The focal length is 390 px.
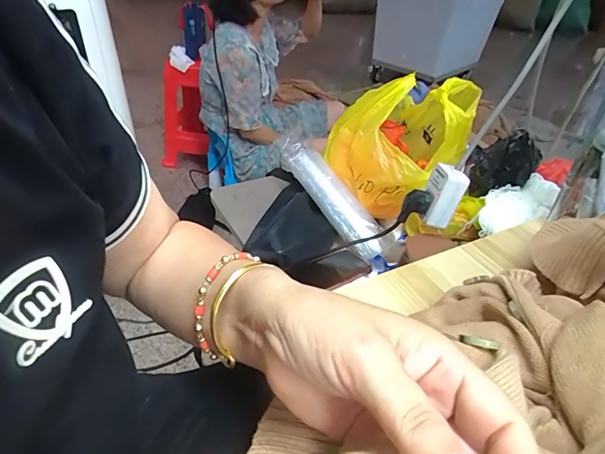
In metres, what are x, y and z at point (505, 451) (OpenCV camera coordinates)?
(0.073, 0.081, 0.142)

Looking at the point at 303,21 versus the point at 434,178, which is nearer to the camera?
the point at 434,178

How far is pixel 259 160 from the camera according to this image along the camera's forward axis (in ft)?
4.739

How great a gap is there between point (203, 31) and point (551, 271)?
1.799 metres

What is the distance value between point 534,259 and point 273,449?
38.2 centimetres

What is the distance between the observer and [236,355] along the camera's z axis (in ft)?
0.763

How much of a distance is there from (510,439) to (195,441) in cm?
20.3

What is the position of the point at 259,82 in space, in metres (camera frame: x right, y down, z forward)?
(-0.145, -0.485, 1.317)

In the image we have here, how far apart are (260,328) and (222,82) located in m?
1.212

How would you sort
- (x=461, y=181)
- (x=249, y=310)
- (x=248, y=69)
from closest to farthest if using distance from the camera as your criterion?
(x=249, y=310), (x=461, y=181), (x=248, y=69)

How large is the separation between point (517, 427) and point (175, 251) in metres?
0.253

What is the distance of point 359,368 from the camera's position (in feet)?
0.491

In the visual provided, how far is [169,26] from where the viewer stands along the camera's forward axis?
170.3 cm

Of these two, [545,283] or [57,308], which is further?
[545,283]

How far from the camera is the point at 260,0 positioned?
3.988 feet

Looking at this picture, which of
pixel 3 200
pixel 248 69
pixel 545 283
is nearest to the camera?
pixel 3 200

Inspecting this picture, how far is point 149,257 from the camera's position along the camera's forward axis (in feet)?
1.039

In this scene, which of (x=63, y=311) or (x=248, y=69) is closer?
(x=63, y=311)

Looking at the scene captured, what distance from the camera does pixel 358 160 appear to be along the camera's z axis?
2.514 ft

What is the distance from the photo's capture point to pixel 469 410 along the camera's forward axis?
153 millimetres

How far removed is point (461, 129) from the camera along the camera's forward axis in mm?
654

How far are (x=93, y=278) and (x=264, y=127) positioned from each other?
1.312 m

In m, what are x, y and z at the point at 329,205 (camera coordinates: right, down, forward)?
(0.053, -0.042, 0.766)
